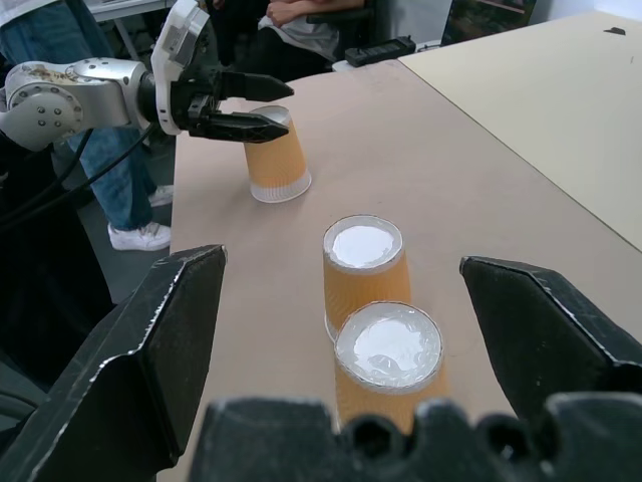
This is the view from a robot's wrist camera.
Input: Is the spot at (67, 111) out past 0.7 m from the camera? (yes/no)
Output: no
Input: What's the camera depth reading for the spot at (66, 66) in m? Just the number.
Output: 0.358
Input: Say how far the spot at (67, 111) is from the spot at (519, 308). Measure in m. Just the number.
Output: 0.398
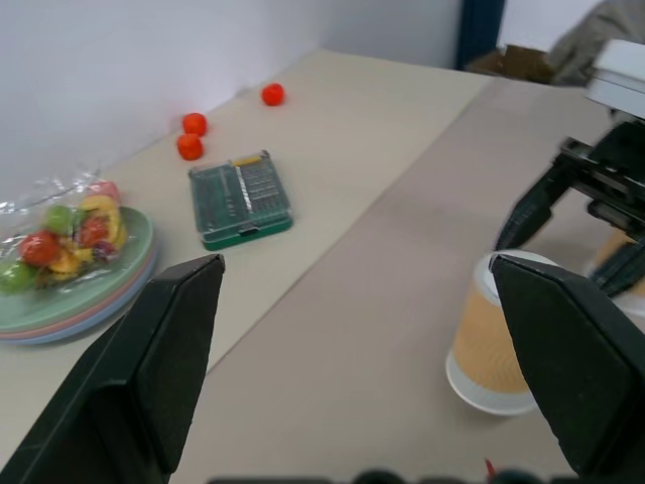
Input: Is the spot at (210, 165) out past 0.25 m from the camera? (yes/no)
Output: yes
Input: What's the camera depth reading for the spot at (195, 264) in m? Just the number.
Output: 0.088
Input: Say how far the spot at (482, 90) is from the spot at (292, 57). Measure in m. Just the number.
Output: 0.405
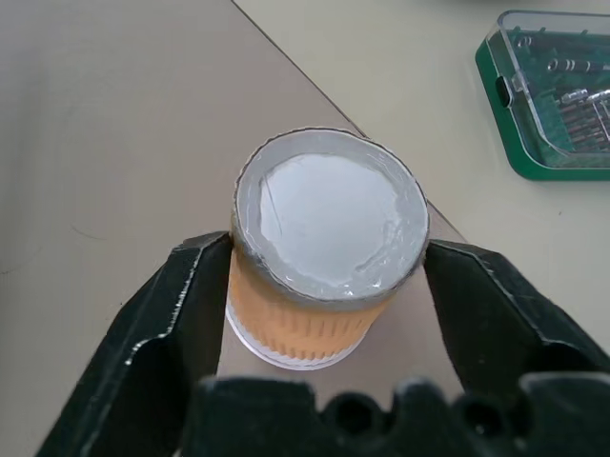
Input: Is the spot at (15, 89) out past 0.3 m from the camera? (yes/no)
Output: no
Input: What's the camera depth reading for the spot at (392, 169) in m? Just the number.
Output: 0.104
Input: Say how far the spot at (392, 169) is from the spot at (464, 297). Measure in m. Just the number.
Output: 0.039
